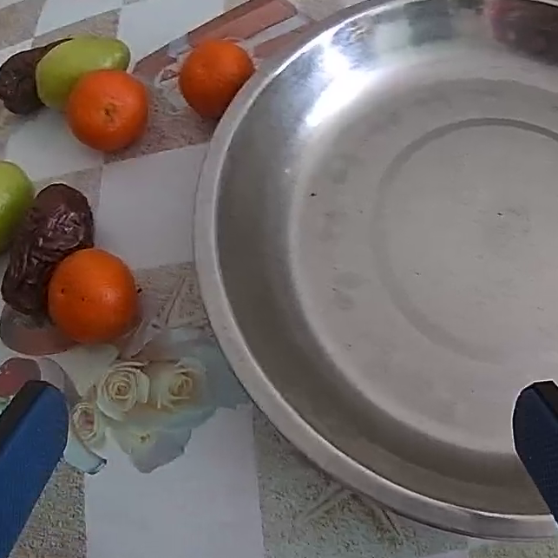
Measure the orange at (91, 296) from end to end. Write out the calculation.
Real span ≈ 3.5 cm
Edge pixels: (89, 248), (94, 342)
Span in the image = √((94 - 89)² + (342 - 248)²) = 94 px
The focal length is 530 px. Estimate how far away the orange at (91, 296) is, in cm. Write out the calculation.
Depth = focal length × real span / span in the image = 530 × 3.5 / 94 = 19.7 cm
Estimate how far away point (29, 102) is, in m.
0.27
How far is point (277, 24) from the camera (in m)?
0.28
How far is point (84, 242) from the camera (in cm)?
20.9
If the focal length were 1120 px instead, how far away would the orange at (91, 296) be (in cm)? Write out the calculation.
Depth = focal length × real span / span in the image = 1120 × 3.5 / 94 = 41.7 cm
